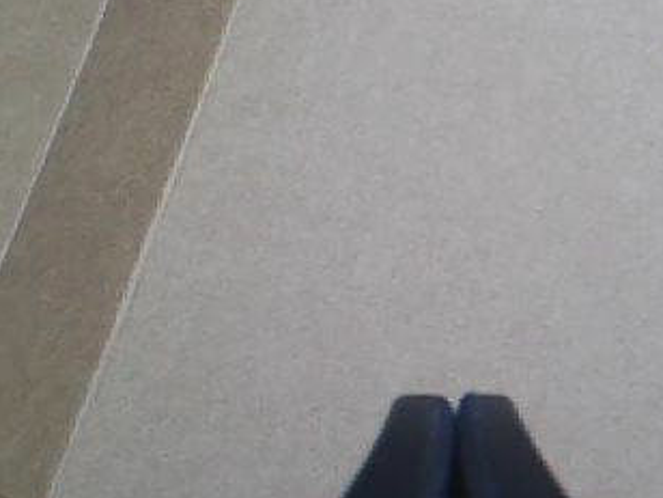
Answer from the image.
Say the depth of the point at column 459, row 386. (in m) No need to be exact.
About 0.31 m
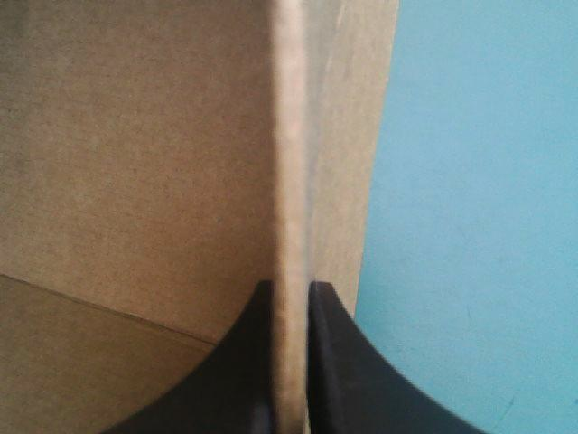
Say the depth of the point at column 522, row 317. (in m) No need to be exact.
About 0.27 m
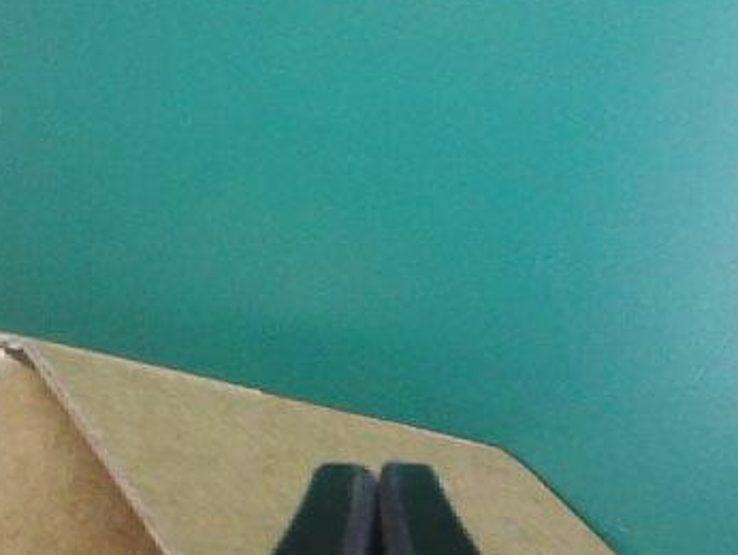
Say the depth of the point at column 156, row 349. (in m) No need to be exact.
About 0.38 m
